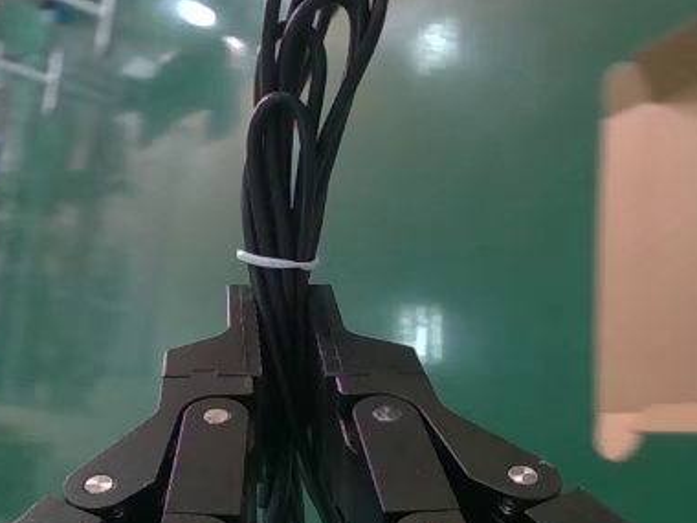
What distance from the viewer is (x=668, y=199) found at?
0.59 m

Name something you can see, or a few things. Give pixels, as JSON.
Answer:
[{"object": "coiled mouse cord", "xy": [296, 85]}]

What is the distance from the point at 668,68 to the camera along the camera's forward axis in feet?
1.91

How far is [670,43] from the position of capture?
22.22 inches

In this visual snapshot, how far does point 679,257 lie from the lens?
0.57 meters

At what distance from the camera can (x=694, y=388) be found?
0.55m

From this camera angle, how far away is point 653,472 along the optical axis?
59.5cm
